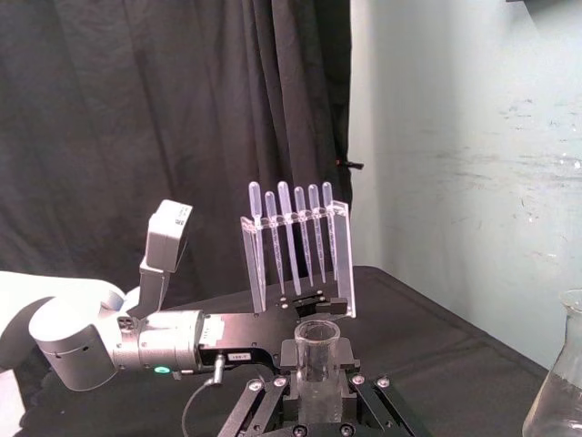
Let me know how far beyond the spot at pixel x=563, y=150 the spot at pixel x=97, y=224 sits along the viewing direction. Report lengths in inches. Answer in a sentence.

From the viewpoint, the spot at pixel x=97, y=224 is farther than the spot at pixel x=563, y=150 by approximately 23.1 inches.

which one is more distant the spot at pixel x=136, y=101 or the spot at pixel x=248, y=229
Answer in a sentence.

In this photo, of the spot at pixel x=136, y=101 and the spot at pixel x=248, y=229, the more distant one is the spot at pixel x=136, y=101.

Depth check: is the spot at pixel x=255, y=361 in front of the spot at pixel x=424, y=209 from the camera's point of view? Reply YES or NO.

YES

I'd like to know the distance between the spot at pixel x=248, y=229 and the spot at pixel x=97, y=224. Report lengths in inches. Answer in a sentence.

The distance separating the spot at pixel x=248, y=229 and the spot at pixel x=97, y=224 is roughly 36.4 inches.

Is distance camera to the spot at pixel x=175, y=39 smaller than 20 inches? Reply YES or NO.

NO

